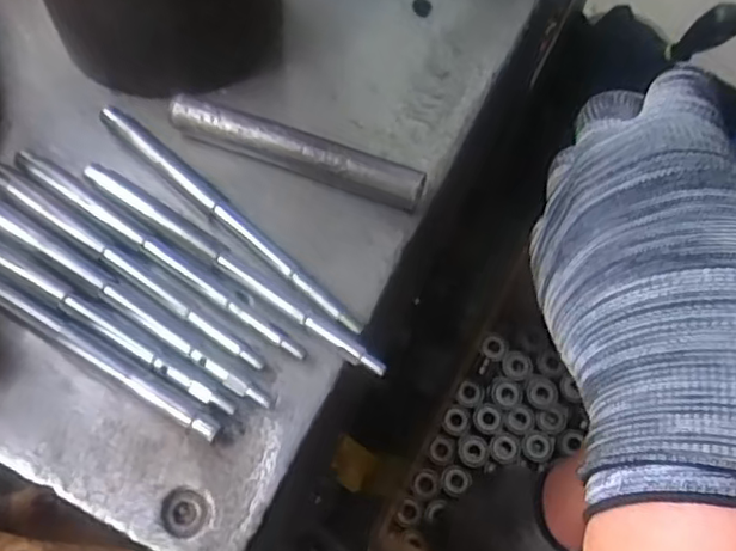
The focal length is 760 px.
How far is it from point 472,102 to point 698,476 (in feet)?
0.946

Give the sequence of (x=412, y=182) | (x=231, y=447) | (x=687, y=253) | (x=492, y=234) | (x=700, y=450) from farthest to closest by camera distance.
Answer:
1. (x=492, y=234)
2. (x=412, y=182)
3. (x=231, y=447)
4. (x=687, y=253)
5. (x=700, y=450)

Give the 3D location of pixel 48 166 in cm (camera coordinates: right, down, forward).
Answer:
(-16.8, -5.7, 39.8)

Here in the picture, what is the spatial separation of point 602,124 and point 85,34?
0.907ft

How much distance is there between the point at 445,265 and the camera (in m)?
0.778

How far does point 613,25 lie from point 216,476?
0.661m

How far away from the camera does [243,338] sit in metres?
0.367

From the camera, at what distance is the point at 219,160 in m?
0.419

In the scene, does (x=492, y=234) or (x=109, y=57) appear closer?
(x=109, y=57)

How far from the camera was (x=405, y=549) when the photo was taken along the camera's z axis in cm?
55.4

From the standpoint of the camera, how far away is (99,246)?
0.379m

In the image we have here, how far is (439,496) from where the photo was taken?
0.742m

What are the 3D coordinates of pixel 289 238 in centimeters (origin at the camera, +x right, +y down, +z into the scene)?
(-4.1, -2.0, 40.0)

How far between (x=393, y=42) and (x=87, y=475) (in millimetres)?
297

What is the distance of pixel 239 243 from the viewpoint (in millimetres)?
387

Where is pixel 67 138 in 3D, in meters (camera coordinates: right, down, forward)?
(-0.166, -0.076, 0.419)

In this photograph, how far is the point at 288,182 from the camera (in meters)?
0.411

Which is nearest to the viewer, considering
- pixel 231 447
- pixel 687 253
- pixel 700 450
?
pixel 700 450

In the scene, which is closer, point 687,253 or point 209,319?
point 687,253

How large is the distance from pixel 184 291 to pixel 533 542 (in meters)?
0.383

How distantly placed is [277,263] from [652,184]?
0.199 m

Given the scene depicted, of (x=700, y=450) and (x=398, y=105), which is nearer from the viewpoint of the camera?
(x=700, y=450)

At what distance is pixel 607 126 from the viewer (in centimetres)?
27.2
